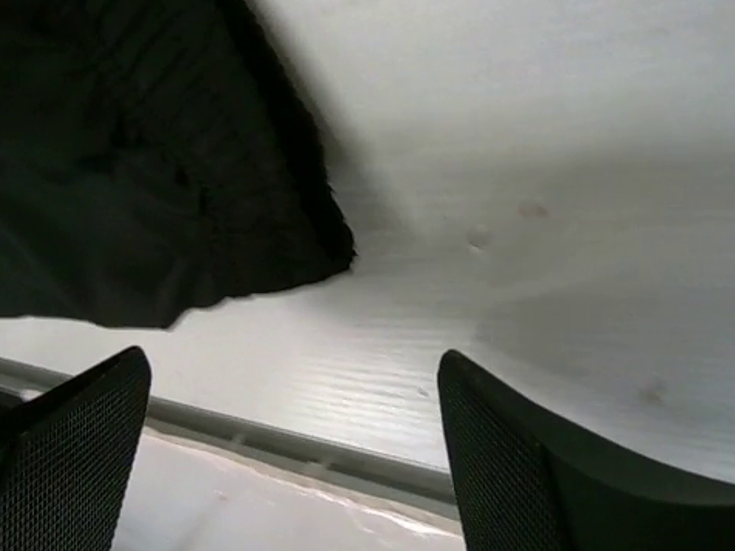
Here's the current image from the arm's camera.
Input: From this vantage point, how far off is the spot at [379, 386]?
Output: Close to 19.8cm.
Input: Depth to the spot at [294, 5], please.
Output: I'd estimate 12.0cm.
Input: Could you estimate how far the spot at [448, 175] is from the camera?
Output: 13.0cm, roughly.
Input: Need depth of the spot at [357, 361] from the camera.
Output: The depth is 19.5cm.
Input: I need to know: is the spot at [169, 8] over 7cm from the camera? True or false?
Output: True
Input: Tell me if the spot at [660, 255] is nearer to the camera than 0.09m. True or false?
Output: False
